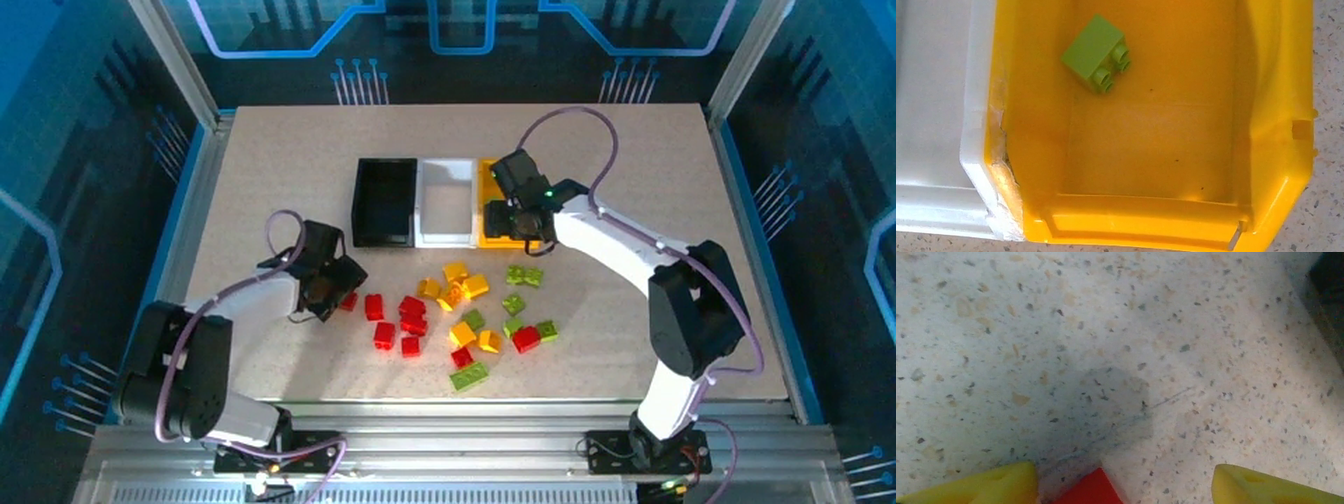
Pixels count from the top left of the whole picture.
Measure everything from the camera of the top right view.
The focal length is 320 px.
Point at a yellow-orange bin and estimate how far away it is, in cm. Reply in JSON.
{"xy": [1142, 226], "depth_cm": 15.3}
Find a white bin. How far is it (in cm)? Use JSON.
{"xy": [923, 197], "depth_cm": 16.3}
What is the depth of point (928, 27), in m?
0.213
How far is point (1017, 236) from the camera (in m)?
0.161
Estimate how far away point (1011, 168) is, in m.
0.126
